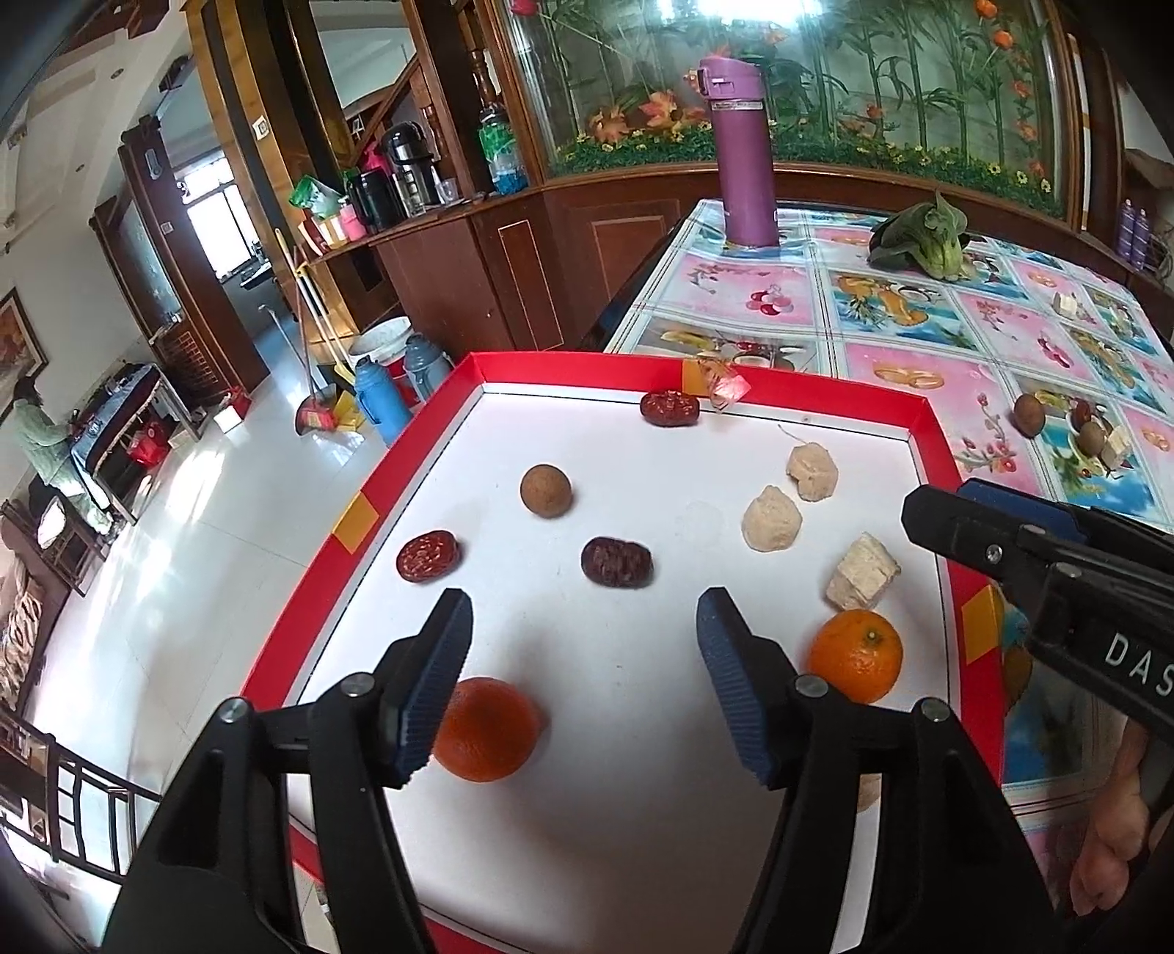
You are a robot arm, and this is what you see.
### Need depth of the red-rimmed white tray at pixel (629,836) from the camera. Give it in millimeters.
Approximately 106 mm.

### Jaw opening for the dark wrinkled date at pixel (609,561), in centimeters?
Approximately 1.7 cm.

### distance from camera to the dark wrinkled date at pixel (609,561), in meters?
Approximately 0.160 m.

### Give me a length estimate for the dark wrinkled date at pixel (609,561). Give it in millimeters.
Approximately 26 mm.

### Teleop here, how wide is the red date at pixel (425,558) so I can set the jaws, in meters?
Approximately 0.018 m.

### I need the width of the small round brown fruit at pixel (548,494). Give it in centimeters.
Approximately 2.3 cm.

